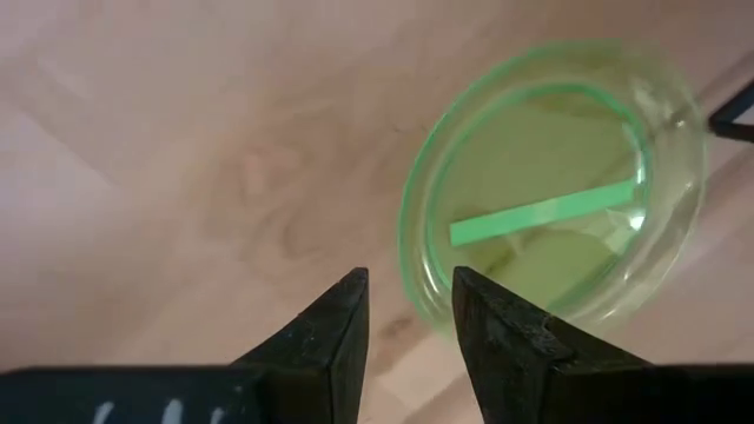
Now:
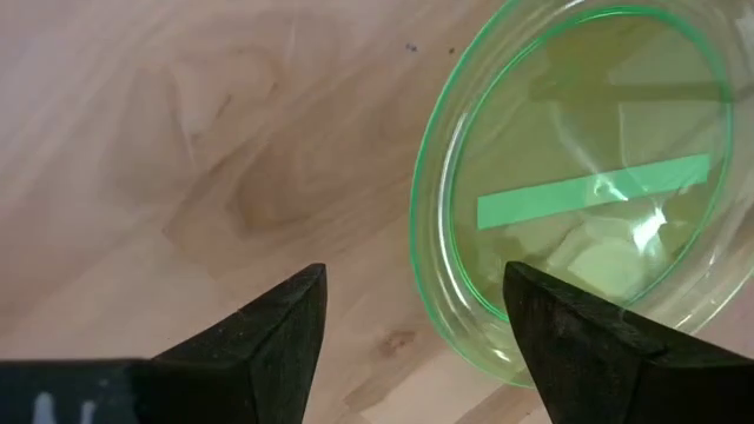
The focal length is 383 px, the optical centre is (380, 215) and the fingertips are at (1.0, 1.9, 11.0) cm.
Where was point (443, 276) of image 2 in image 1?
[426, 282]
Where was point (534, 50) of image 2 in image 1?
[485, 121]
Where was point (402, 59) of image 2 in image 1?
[389, 137]
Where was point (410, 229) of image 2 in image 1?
[400, 249]
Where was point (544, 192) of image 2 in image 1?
[500, 217]
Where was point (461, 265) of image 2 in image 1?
[441, 272]
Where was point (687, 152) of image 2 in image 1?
[615, 178]
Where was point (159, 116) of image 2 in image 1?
[232, 188]
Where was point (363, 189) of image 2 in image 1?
[367, 223]
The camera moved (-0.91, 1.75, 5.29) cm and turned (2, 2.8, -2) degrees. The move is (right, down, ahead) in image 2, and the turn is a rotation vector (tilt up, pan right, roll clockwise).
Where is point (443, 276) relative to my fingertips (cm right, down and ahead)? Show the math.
Same point in image 1: (426, 282)
Lens distortion: small
Without the rotation = (426, 282) rotated by (-2, -2.8, 2) degrees = (405, 297)
Parallax in x = 405 − 443 = -38 px
Pixels from centre = 405 − 380 = 25 px
Depth = (focal length × move right − pixels from centre × move ahead) / parallax = (383 × (-0.91) − 25 × 5.29) / (-38) = (-348.53 − 132.25) / (-38) = -480.78 / (-38) = 12.7 cm
Right of the camera = (x − centre x) × depth / focal length = (443 − 380) × 12.7 / 383 = 2.1 cm
Down from the camera = (y − centre y) × depth / focal length = (276 − 215) × 12.7 / 383 = 2.0 cm
Offset = (right, down, depth) − fingertips = (2.1, 2.0, 12.7) − (1.0, 1.9, 11.0) = (1.1, 0.1, 1.7) cm
Would the fingertips close on that exact spot? no
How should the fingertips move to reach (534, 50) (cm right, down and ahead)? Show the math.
Same point in image 1: (485, 121)
Lens distortion: small
Without the rotation = (485, 121) rotated by (-2, -2.8, 2) degrees = (467, 139)
Parallax in y = 139 − 50 = 89 px
Pixels from centre = 139 − 215 = -76 px
Depth = (focal length × move down − pixels from centre × move ahead) / parallax = (383 × 1.75 − (-76) × 5.29) / 89 = (670.25 − (-402.04)) / 89 = 1072.29 / 89 = 12.0 cm
Right of the camera = (x − centre x) × depth / focal length = (534 − 380) × 12.0 / 383 = 4.8 cm
Down from the camera = (y − centre y) × depth / focal length = (50 − 215) × 12.0 / 383 = -5.2 cm
Offset = (right, down, depth) − fingertips = (4.8, -5.2, 12.0) − (1.0, 1.9, 11.0) = (3.8, -7.1, 1.0) cm
Would the fingertips close on that exact spot? no
